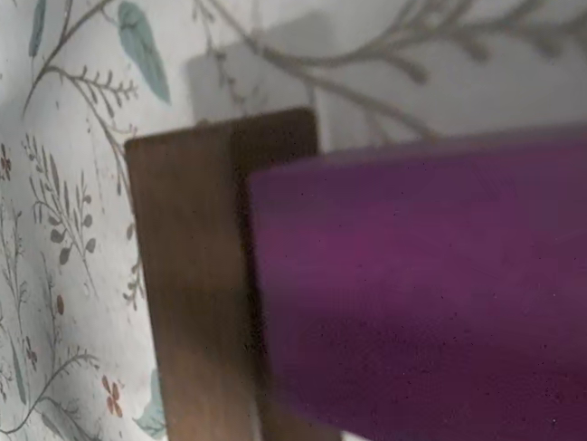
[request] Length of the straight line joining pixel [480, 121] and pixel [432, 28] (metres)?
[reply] They're about 0.01 metres apart.
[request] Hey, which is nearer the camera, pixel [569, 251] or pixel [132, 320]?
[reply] I'd say pixel [569, 251].
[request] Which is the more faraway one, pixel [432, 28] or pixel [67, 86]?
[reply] That's pixel [67, 86].
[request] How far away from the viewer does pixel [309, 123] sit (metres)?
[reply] Roughly 0.09 metres.
